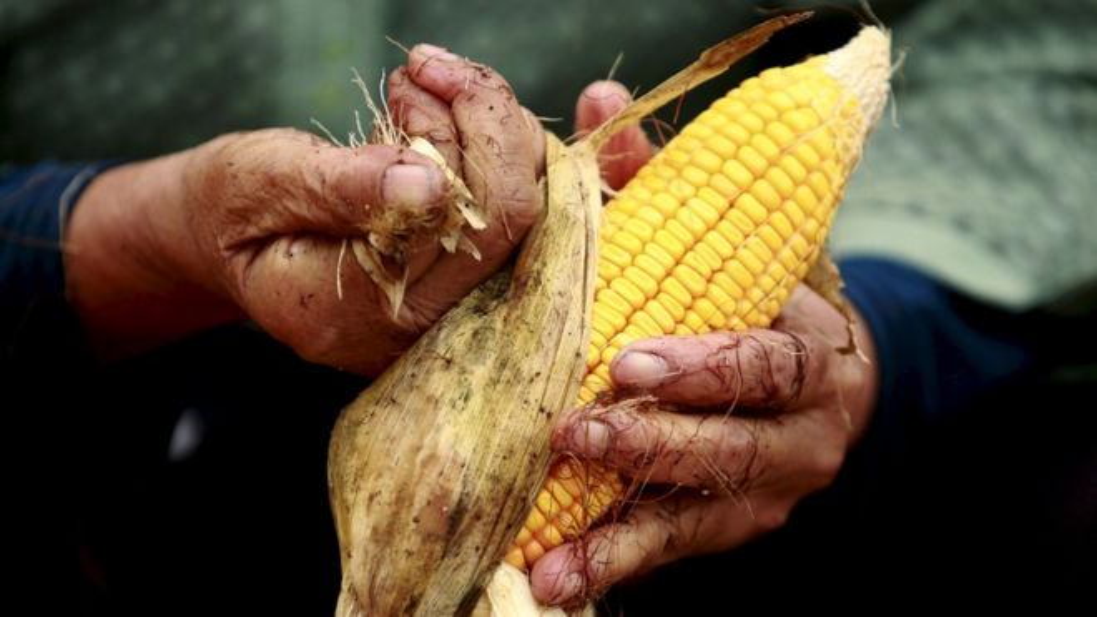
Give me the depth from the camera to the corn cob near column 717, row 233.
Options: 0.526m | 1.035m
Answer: 0.526m
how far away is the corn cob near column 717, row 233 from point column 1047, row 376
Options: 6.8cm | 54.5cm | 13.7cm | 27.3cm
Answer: 27.3cm
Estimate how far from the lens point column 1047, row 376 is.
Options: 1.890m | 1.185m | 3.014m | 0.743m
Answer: 0.743m
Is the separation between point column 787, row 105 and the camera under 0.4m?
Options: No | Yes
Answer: No
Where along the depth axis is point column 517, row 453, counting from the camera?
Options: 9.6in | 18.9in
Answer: 18.9in
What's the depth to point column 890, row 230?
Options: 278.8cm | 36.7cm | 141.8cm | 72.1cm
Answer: 72.1cm
